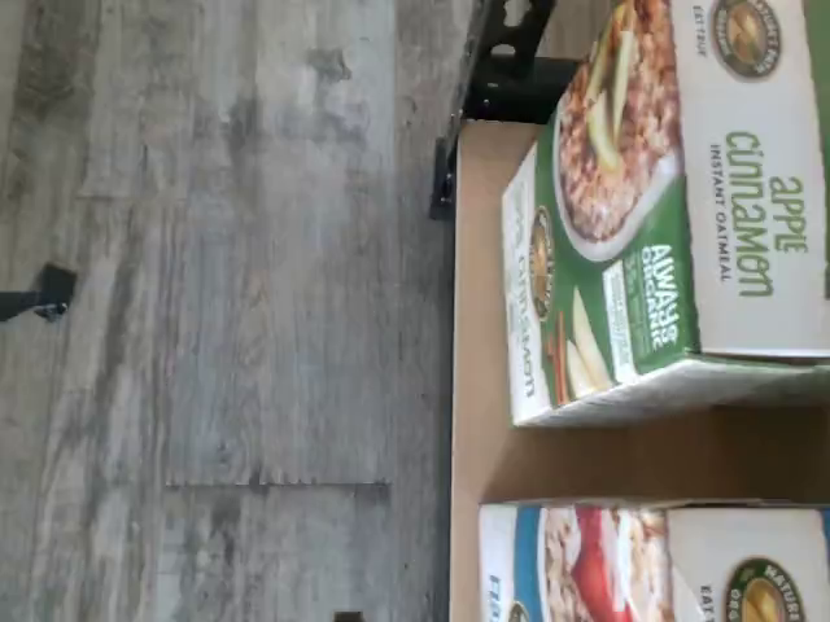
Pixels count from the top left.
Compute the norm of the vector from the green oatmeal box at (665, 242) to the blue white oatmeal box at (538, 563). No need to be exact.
Approx. 0.13 m
